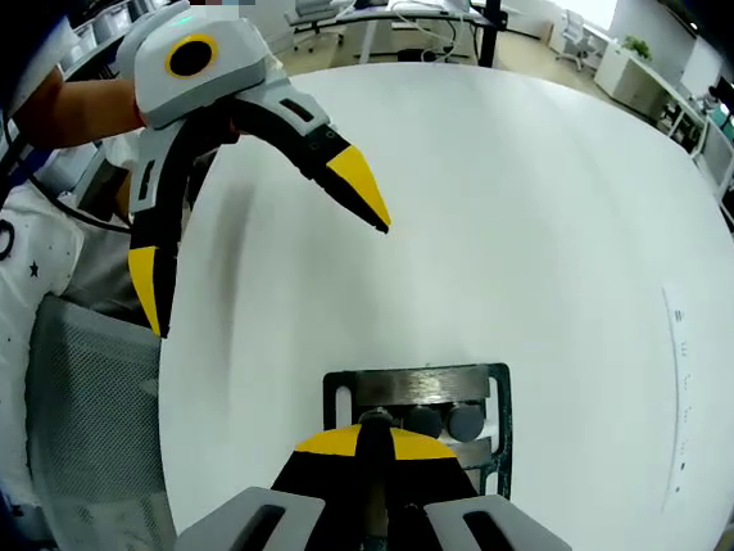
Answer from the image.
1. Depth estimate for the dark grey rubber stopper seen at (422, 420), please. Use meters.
0.125 meters.
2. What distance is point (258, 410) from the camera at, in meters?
0.189 meters.
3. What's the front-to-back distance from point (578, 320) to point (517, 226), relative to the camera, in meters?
0.042 meters.
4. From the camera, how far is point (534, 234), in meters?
0.226 meters.
